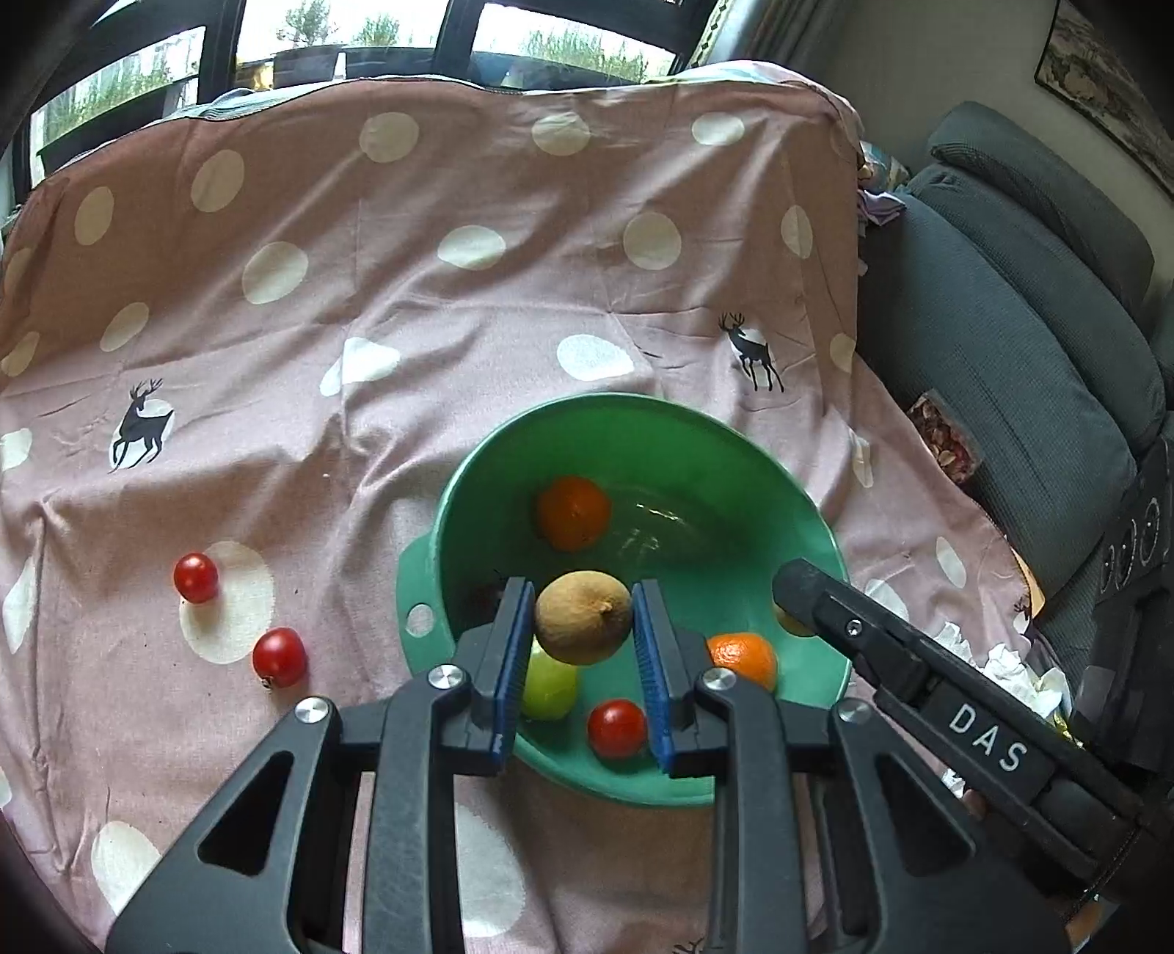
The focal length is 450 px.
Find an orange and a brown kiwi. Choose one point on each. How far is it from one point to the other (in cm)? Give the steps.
Orange: at (574, 511), depth ≈ 24.1 cm
Brown kiwi: at (584, 618), depth ≈ 10.7 cm
Offset across the image ≈ 1.8 cm
Depth offset = 24.1 - 10.7 = 13.4 cm
Distance = √(offset across the image² + depth offset²) = √(1.8² + 13.4²) = 13.5 cm
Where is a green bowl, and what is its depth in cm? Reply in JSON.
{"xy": [638, 434], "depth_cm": 26.0}
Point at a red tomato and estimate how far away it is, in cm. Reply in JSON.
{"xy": [615, 726], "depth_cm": 18.8}
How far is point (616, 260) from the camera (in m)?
0.448
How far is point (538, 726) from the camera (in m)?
0.192
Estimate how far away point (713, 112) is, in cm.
42.0
